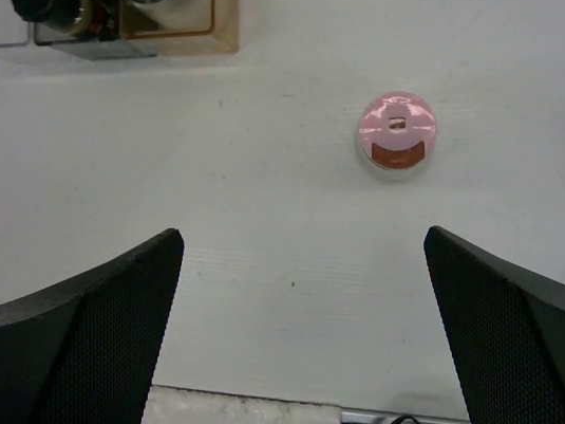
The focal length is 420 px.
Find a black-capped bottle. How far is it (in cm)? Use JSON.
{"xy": [48, 0], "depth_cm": 28.9}
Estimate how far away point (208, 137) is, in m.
0.384
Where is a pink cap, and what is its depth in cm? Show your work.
Pixel: (397, 127)
Edges: (380, 167), (415, 96)
Size in pixels = sqrt((415 - 380)**2 + (167 - 96)**2) = 79 px
Real size ~ 4.7 cm
Depth = focal length * real size / size in pixels = 420 * 4.7 / 79 = 25.0 cm
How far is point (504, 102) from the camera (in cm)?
33.7
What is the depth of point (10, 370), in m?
0.062
